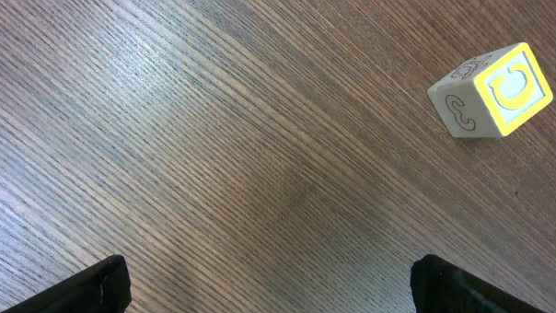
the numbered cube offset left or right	3.7 inches right
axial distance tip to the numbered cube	2.3 inches
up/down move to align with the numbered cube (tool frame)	1.8 inches up
